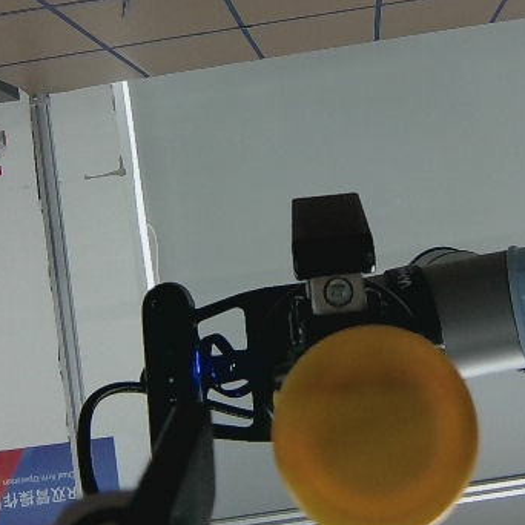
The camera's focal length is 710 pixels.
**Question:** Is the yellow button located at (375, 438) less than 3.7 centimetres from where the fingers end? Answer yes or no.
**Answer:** yes

